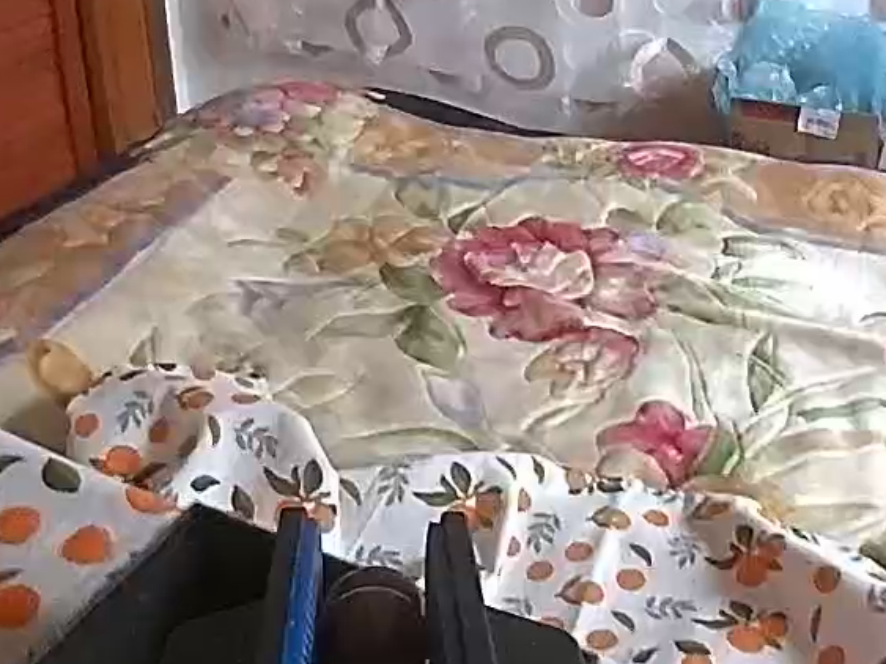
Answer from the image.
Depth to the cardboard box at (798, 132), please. ~64.3 inches
